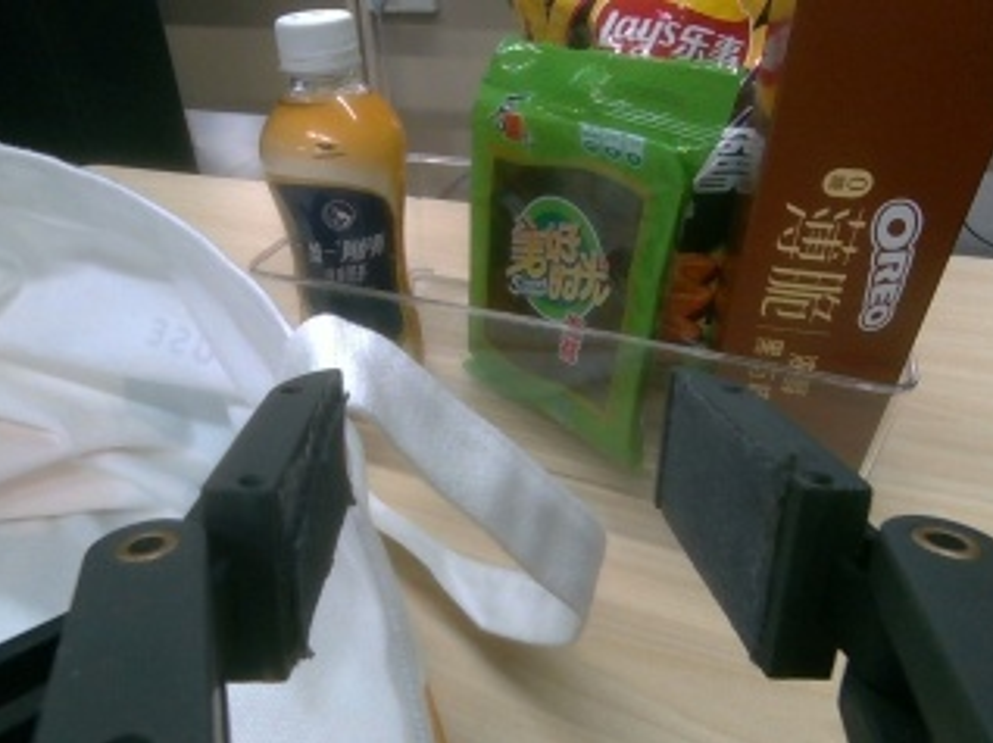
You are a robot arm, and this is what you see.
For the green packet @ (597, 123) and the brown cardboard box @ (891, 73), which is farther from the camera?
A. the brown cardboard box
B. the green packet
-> B
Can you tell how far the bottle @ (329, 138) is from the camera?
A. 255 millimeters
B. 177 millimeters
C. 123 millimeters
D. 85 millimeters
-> A
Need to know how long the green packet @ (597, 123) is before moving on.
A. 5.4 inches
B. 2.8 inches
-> A
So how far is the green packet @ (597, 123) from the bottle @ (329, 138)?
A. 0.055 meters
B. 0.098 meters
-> B
